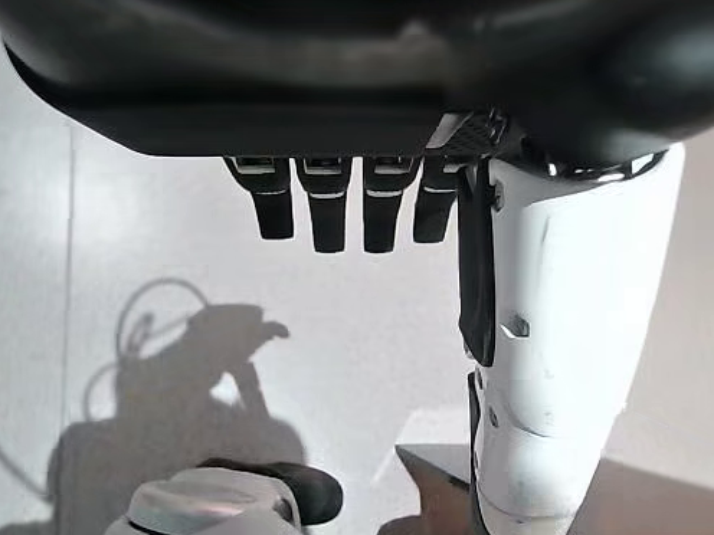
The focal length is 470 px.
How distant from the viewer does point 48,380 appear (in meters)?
0.522

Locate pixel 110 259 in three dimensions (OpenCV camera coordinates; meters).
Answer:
(-0.302, -0.009, 0.575)

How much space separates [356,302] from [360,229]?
0.360ft

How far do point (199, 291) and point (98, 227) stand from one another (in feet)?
0.471

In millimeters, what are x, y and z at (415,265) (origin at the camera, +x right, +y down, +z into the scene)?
(86, -3, 690)

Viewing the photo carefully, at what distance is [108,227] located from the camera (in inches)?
23.06

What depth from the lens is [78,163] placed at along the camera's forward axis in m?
0.599

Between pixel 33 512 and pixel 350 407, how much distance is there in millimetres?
359

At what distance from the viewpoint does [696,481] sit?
717 millimetres

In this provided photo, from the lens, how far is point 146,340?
561 mm

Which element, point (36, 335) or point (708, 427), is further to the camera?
point (708, 427)

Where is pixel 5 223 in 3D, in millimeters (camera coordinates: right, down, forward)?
(-413, -51, 554)

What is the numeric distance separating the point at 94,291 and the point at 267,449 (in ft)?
0.920

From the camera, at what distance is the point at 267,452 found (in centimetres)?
56.2

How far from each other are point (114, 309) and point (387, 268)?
0.357m

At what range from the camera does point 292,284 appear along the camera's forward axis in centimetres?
63.1

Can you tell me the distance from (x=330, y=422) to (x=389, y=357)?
0.117 meters

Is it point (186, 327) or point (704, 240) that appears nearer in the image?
point (186, 327)

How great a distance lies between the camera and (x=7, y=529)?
1.562ft

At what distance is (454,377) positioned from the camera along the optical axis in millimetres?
657

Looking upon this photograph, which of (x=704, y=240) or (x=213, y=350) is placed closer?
(x=213, y=350)
